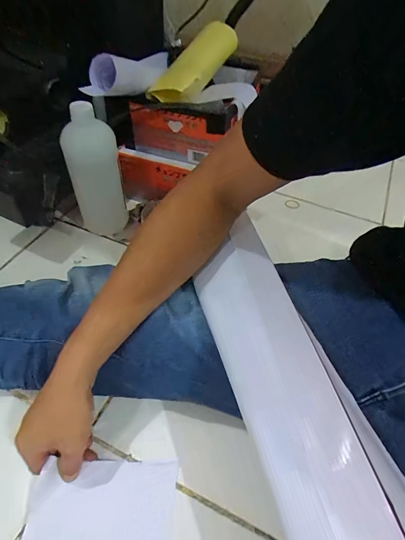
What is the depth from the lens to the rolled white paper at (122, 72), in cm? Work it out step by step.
Opposite edges: (88, 72), (165, 71)
Real size parallel to the image plane ≈ 13.5 cm
Apparent size = √((165 − 88)² + (72 − 71)²) = 77 px
Focal length ≈ 340 px
Depth = focal length × real size ÷ apparent size = 340 × 13.5 ÷ 77 = 59.6 cm
